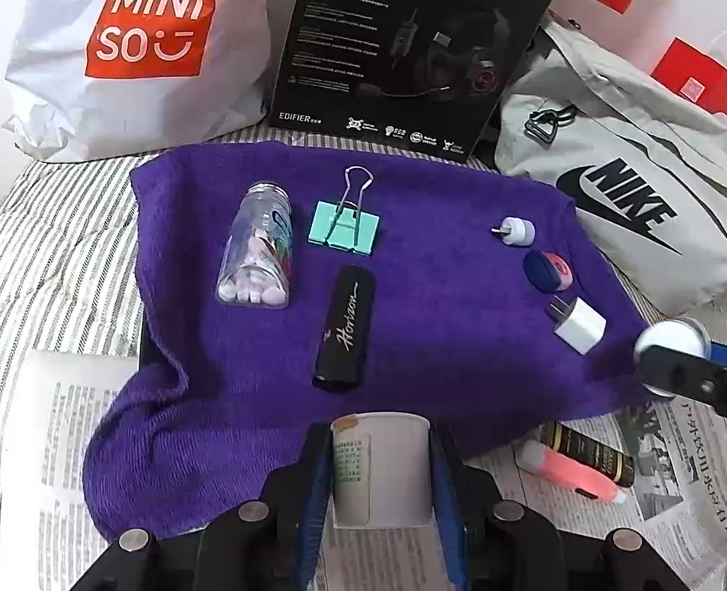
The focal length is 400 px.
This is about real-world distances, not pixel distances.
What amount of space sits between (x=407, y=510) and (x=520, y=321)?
0.201 metres

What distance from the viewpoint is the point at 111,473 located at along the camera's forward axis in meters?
0.114

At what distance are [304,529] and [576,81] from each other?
402 millimetres

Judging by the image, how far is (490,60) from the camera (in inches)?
12.28

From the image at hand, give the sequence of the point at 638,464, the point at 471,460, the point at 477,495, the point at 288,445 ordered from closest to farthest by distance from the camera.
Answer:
the point at 477,495
the point at 288,445
the point at 471,460
the point at 638,464

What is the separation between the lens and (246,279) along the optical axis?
197mm

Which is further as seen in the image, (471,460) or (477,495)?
(471,460)

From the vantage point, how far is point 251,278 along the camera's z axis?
7.75 inches

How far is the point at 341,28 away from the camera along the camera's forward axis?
0.925 ft

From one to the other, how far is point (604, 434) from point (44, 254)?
0.397m

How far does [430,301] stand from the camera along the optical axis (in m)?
0.252

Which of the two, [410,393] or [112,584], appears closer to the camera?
[112,584]

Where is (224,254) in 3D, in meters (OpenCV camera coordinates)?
(-0.078, -0.024, 0.216)

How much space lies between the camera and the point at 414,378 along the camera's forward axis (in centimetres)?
21.1

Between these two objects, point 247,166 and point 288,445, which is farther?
point 247,166

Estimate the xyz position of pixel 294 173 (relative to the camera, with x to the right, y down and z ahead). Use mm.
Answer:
(-49, -86, 271)

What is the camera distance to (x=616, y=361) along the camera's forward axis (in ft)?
0.843

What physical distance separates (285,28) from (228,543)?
0.361 meters

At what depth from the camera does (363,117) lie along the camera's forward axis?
354mm

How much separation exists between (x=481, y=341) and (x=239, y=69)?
27.4cm

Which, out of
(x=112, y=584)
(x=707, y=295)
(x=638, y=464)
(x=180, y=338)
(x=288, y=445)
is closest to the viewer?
(x=112, y=584)

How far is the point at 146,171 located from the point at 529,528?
0.879ft

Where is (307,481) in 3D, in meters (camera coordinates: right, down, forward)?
(-0.013, 0.042, 0.084)
